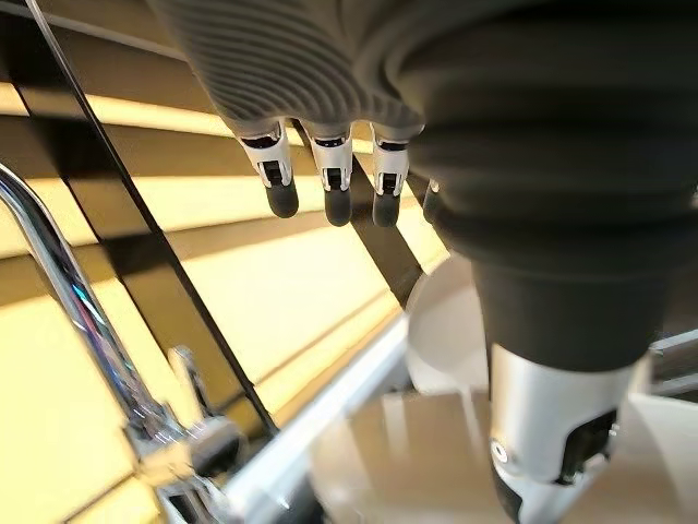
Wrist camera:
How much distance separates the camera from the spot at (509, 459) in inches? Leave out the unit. 3.7
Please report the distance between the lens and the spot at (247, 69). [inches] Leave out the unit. 2.8
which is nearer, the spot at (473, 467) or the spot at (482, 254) spot at (482, 254)
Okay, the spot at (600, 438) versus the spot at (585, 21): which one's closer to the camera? spot at (585, 21)
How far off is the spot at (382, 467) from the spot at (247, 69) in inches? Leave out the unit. 6.2
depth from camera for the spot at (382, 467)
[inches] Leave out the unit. 6.1
